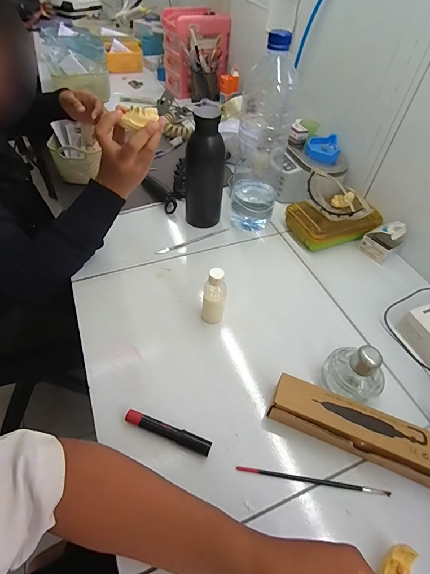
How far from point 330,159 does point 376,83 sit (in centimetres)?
13.9

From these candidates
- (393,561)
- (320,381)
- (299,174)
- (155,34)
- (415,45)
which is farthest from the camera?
(155,34)

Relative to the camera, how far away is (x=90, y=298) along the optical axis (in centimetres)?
51.8

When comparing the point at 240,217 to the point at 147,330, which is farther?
the point at 240,217

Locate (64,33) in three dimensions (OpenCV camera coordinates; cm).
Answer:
(-54.8, -92.1, 116.3)

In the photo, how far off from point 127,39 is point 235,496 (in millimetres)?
1511

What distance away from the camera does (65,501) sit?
0.955 feet

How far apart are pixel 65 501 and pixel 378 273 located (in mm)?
591

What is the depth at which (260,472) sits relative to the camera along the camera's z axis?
1.203 feet

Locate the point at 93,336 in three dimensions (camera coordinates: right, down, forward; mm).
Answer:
(-180, 74, 477)

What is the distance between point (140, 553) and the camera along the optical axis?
0.921 feet

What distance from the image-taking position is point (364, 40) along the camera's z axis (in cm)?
57.0

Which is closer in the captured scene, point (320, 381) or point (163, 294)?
point (320, 381)

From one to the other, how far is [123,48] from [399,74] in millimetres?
1043

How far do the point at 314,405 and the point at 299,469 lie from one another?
2.88 inches

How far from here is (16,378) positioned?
0.980 meters

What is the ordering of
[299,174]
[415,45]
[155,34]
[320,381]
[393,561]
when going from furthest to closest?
[155,34]
[299,174]
[415,45]
[320,381]
[393,561]

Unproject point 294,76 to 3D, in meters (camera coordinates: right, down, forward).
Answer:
(0.185, -0.486, 0.742)

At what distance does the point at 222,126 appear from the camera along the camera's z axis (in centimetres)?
79.1

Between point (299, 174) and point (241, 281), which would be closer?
point (241, 281)

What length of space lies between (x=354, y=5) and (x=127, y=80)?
2.690 feet

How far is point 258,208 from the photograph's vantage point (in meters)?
0.628

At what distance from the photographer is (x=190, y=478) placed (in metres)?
0.364
